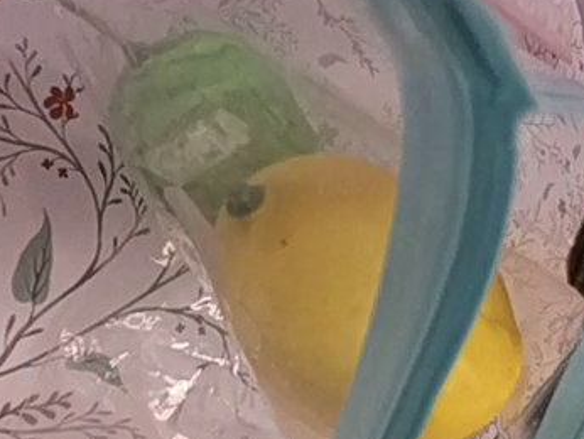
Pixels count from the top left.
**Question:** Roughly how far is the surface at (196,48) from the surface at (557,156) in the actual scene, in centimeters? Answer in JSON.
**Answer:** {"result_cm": 38.5}

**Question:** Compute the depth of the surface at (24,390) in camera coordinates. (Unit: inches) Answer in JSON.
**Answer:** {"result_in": 7.1}

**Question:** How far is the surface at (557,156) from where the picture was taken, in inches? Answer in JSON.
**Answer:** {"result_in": 19.2}

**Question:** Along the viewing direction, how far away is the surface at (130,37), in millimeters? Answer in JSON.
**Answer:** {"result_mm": 211}

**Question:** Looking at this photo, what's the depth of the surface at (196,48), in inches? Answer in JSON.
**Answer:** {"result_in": 9.0}

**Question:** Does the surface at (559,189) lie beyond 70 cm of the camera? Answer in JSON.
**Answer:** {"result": false}

